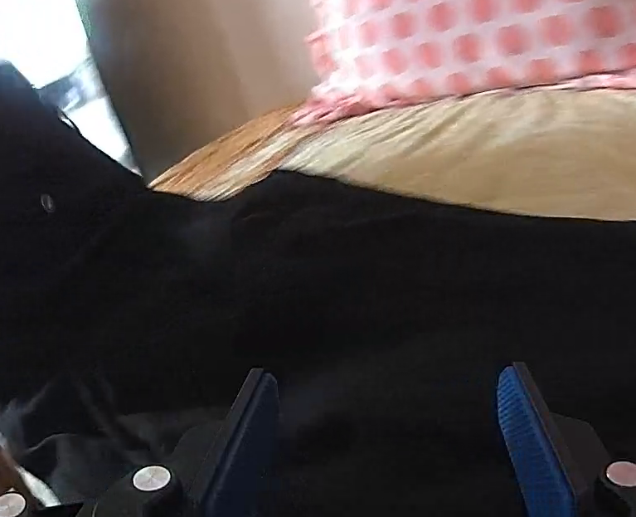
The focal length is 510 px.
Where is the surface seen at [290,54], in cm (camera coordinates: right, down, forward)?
(-4.9, -32.0, 76.3)

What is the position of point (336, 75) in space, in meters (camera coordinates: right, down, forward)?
(0.019, -0.232, 0.625)

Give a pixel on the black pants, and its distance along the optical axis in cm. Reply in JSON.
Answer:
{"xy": [555, 306], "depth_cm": 17.8}

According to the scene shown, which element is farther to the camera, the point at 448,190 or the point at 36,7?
the point at 36,7

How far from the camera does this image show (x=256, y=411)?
10.1 centimetres

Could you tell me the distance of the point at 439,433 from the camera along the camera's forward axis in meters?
0.15

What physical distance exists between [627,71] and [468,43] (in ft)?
0.49

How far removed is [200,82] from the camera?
93.1 centimetres

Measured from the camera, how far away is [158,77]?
99.6cm

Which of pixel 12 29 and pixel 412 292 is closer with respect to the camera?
pixel 412 292

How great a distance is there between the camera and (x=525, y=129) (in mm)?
347

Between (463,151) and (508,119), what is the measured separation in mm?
63

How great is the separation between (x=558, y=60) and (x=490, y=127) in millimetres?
100

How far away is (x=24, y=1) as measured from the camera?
3.319ft

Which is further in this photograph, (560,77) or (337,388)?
(560,77)

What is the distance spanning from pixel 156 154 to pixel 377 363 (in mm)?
965

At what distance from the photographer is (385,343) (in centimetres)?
20.1

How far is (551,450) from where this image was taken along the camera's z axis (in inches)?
3.16
